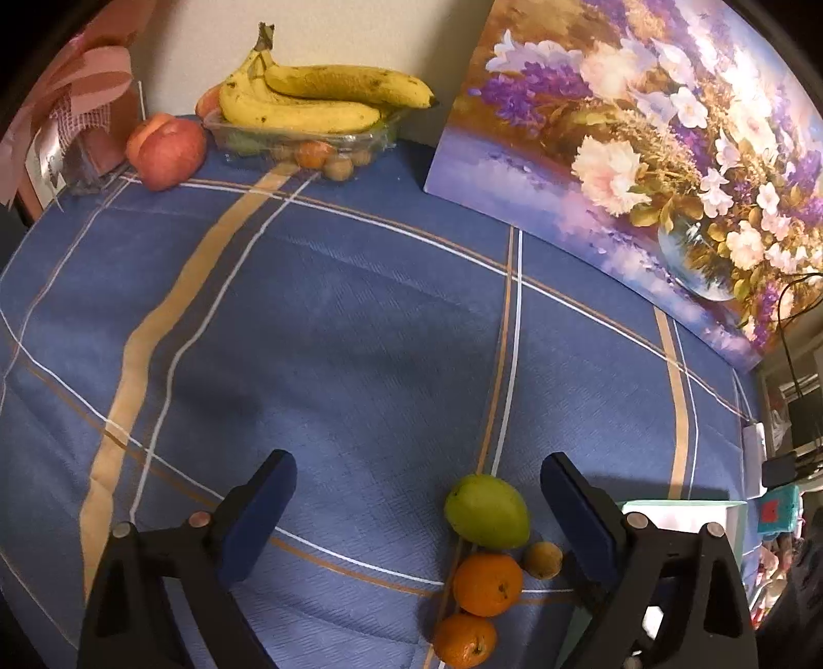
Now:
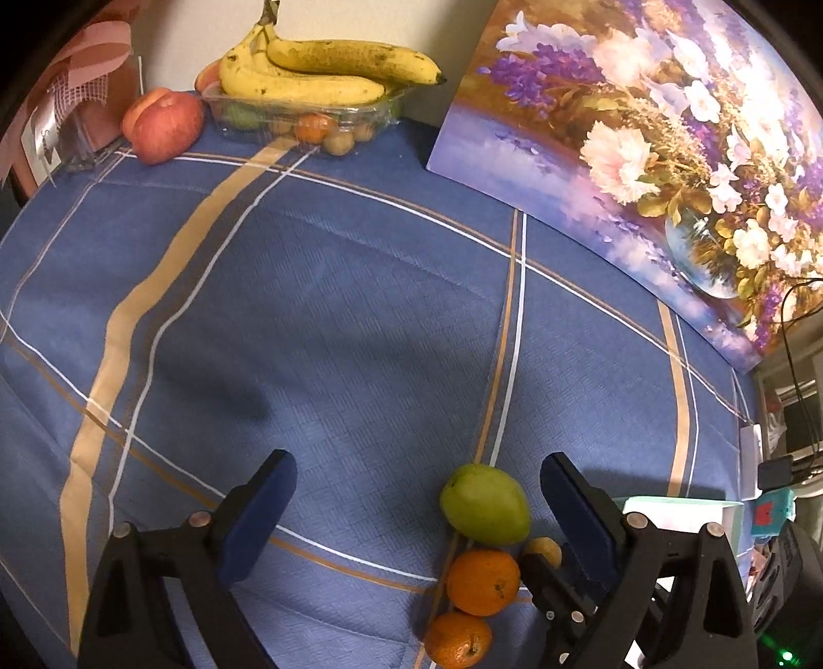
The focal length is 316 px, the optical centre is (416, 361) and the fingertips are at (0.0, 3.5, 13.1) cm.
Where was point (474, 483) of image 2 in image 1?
[476, 492]
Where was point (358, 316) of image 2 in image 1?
[363, 338]
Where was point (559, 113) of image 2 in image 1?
[550, 130]
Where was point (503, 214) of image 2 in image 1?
[499, 232]
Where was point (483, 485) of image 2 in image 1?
[484, 493]
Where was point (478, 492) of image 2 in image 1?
[480, 500]
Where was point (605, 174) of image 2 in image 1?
[596, 187]
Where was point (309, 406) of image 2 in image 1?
[320, 423]
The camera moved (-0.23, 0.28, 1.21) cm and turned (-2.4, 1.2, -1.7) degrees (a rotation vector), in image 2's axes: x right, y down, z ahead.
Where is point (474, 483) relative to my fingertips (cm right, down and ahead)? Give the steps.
Same point in image 1: (476, 492)
Lens distortion: small
Corrected for the turn = (476, 492) rotated by (2.4, -1.2, 1.7) degrees = (465, 478)
Parallax in x = 465 − 474 = -9 px, too small to triangulate
Depth ≈ 13.4 cm
Right of the camera ≈ 2.6 cm
Down from the camera ≈ 5.5 cm
Offset = (right, down, depth) − fingertips = (2.6, 5.5, 13.4) − (0.0, 3.5, 13.1) = (2.6, 2.0, 0.3) cm
Between the fingers? no
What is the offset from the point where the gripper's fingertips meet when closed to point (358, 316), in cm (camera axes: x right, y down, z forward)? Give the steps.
Same point in image 1: (363, 338)
Lens distortion: small
Corrected for the turn = (363, 338) rotated by (2.4, -1.2, 1.7) degrees = (357, 323)
Parallax in y = 323 − 316 = 7 px, too small to triangulate
Depth ≈ 17.7 cm
Right of the camera = (x − centre x) × depth / focal length = (358 − 416) × 17.7 / 316 = -3.2 cm
Down from the camera = (y − centre y) × depth / focal length = (316 − 361) × 17.7 / 316 = -2.5 cm
Offset = (right, down, depth) − fingertips = (-3.2, -2.5, 17.7) − (0.0, 3.5, 13.1) = (-3.2, -6.0, 4.6) cm
Between the fingers? no
